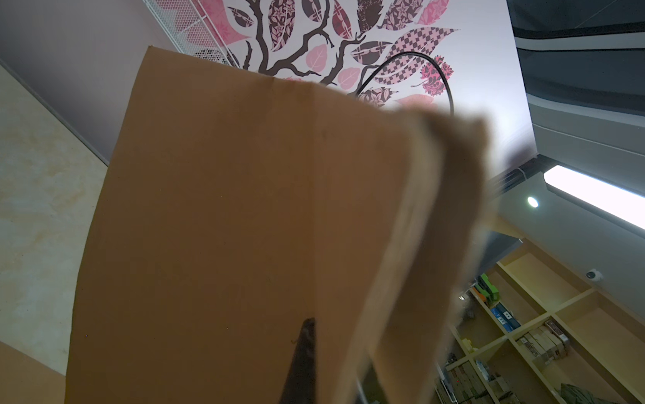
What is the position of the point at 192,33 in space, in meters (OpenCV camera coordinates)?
(-0.271, -0.329, 0.515)

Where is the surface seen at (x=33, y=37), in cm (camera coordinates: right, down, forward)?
(-56.7, -30.1, 47.7)

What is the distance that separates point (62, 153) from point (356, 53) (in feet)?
2.037

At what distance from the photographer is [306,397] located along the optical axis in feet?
0.205

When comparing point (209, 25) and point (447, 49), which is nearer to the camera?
point (209, 25)

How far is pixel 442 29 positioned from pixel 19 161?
837mm

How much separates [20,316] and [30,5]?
20.72 inches

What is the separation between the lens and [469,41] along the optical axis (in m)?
0.596

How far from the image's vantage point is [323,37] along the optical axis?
0.555 m

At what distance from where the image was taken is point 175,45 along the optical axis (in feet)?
1.689

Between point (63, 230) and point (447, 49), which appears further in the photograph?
point (447, 49)

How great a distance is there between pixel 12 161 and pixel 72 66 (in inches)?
9.37

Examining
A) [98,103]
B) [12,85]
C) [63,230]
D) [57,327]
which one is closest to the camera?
[57,327]

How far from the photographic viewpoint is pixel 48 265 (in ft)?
1.209

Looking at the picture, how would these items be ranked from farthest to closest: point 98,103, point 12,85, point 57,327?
point 98,103, point 12,85, point 57,327

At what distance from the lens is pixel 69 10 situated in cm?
46.9

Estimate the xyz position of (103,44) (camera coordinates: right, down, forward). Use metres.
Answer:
(-0.446, -0.301, 0.500)

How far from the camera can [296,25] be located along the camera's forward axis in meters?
0.537

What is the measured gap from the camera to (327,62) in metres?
0.578

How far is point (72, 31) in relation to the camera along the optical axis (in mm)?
483

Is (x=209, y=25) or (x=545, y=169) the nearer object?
(x=209, y=25)

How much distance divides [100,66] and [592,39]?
2.395 m

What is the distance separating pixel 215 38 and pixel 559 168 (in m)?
0.880
